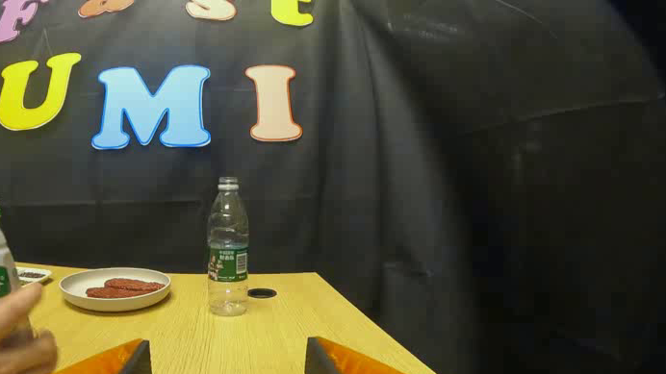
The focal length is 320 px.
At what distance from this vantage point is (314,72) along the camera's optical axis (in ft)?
3.399

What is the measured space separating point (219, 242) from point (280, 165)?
0.563m

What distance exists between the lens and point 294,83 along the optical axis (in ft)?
3.318

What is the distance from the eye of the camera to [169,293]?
492mm

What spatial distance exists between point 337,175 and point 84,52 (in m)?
0.978

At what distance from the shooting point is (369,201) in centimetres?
94.4

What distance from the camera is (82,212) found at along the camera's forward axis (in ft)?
2.283

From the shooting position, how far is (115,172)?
0.750 m

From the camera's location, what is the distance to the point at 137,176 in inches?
30.55

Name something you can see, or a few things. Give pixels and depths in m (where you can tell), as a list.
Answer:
- plate [115,288]: 0.404 m
- clear water bottle [227,246]

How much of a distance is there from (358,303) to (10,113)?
135.3cm

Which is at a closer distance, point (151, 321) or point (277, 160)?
point (151, 321)

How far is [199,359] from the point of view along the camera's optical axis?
26.6cm

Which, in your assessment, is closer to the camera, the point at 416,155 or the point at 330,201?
the point at 416,155

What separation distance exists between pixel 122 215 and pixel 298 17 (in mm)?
1026

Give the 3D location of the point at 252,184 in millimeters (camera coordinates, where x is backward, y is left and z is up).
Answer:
(-920, 237, 11)

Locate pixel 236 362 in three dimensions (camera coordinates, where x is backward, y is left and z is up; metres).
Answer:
(-0.269, 0.088, -0.210)
